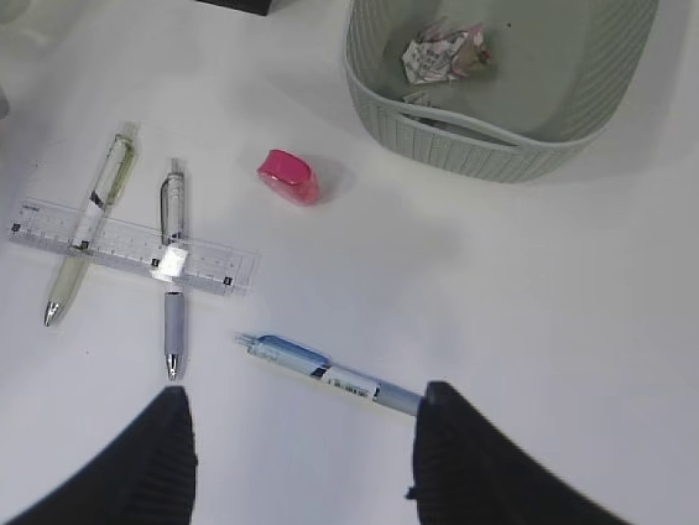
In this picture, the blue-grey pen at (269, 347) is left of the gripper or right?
left
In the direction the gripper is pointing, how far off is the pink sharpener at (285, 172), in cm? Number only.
26.9
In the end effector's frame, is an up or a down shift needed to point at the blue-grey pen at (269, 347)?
down
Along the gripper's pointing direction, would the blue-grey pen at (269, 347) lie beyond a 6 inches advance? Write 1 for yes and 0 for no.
1
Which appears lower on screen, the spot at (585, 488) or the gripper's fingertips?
the spot at (585, 488)
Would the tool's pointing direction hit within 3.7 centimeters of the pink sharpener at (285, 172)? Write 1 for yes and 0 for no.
1
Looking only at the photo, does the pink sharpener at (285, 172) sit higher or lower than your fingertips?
higher
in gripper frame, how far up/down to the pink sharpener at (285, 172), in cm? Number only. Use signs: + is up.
-2.5
